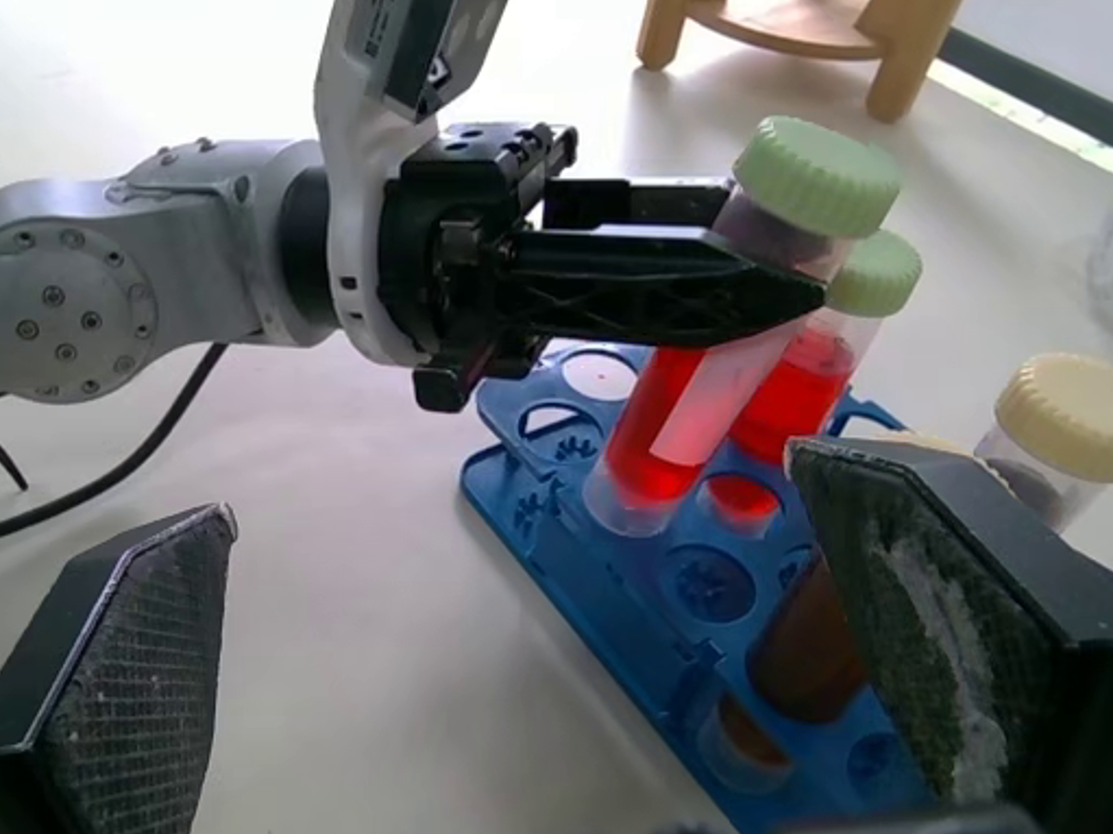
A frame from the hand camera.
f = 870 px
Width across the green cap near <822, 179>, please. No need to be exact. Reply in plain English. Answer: The width across the green cap near <822, 179> works out to 3 centimetres.
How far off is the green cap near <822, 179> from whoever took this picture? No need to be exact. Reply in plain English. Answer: Relative to the camera, the green cap near <822, 179> sits at a depth of 18 centimetres.
